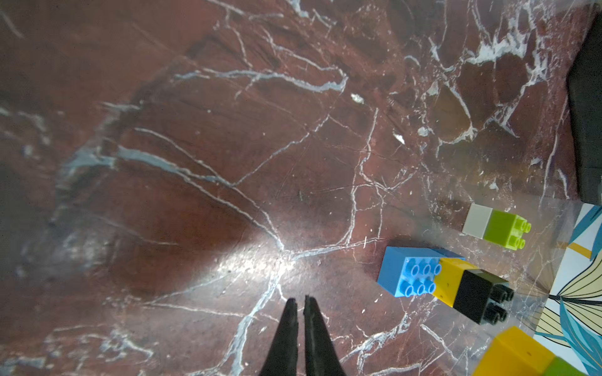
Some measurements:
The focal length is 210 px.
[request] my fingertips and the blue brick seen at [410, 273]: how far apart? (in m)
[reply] 0.112
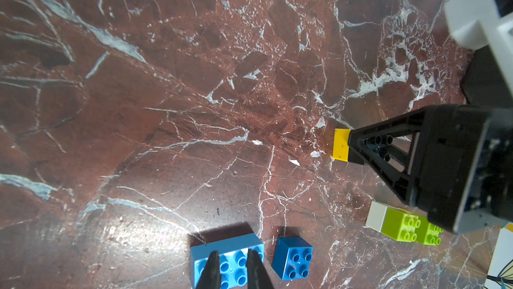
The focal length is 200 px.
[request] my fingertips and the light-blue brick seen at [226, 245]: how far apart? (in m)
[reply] 0.088
